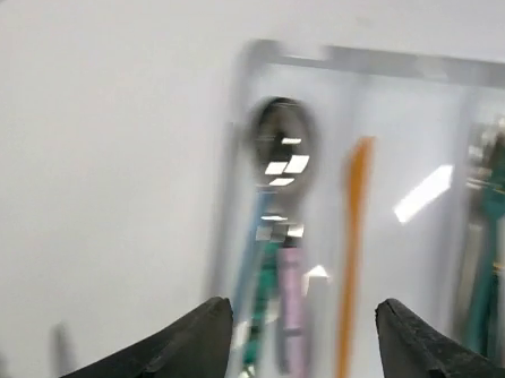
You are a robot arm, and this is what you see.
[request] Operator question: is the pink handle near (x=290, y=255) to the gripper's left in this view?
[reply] yes
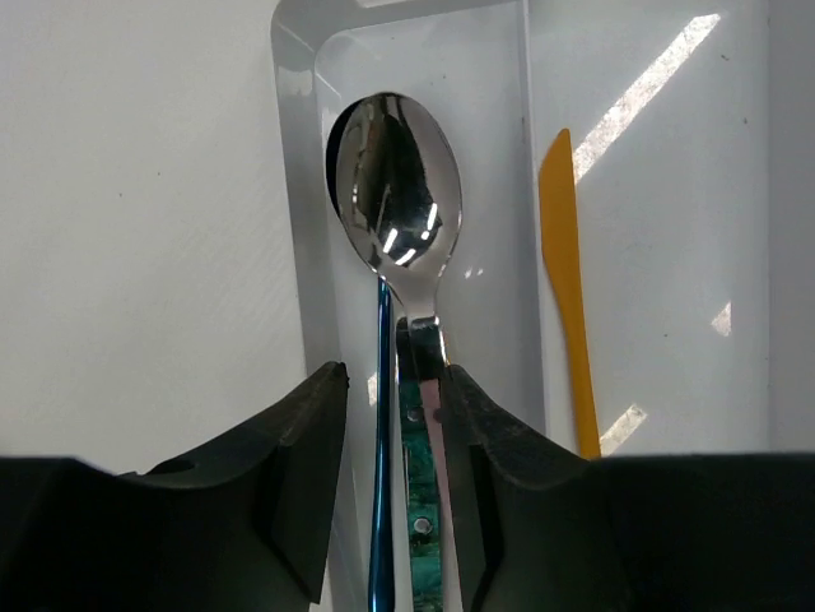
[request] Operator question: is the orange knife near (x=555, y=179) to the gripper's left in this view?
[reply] no
